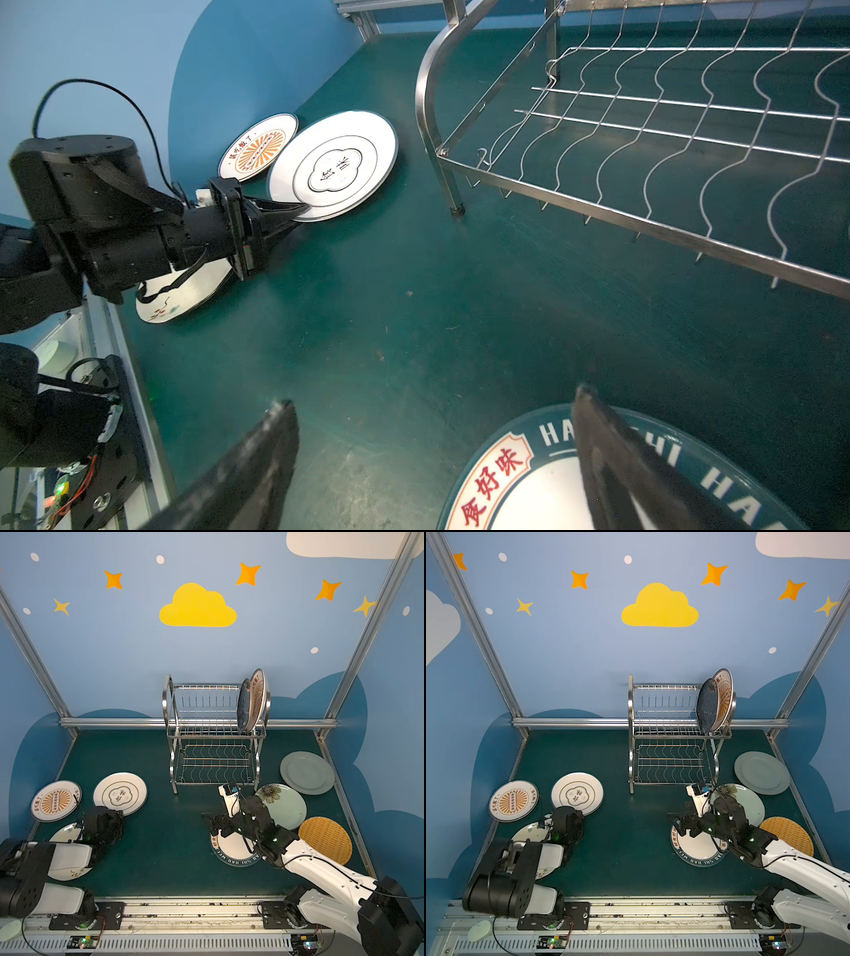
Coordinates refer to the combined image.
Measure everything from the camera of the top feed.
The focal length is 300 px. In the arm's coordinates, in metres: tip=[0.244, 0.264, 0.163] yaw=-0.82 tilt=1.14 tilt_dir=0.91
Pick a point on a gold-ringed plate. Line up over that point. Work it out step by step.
Gold-ringed plate: at (333, 168)
Where the gripper would land: (492, 456)
Error right in the image ≈ -0.199 m
Error up in the image ≈ 0.351 m
Image right, in the arm's axes = (cos(yaw), sin(yaw)) = (cos(-0.82), sin(-0.82)) = (0.682, -0.731)
Image up, in the arm's axes = (-sin(yaw), cos(yaw)) = (0.731, 0.682)
Move = error right × image right + error up × image up = -0.199 × (0.682, -0.731) + 0.351 × (0.731, 0.682) = (0.121, 0.385) m
Goal = tip + move = (0.244, 0.264) + (0.121, 0.385) = (0.365, 0.649) m
Length of the move = √(0.121² + 0.385²) = 0.404 m
Lined up to begin with (within 0.02 m)? 0.404 ≥ 0.02, so no
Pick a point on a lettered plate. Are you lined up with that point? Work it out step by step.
Lettered plate: at (520, 505)
Where the gripper would land: (492, 456)
Error right in the image ≈ 0.012 m
Error up in the image ≈ -0.024 m
Image right, in the arm's axes = (cos(yaw), sin(yaw)) = (cos(-0.82), sin(-0.82)) = (0.682, -0.731)
Image up, in the arm's axes = (-sin(yaw), cos(yaw)) = (0.731, 0.682)
Move = error right × image right + error up × image up = 0.012 × (0.682, -0.731) + (-0.024) × (0.731, 0.682) = (-0.009, -0.025) m
Goal = tip + move = (0.244, 0.264) + (-0.009, -0.025) = (0.235, 0.239) m
Length of the move = √((-0.009)² + (-0.025)²) = 0.027 m
Lined up (within 0.02 m)? 0.027 ≥ 0.02, so no
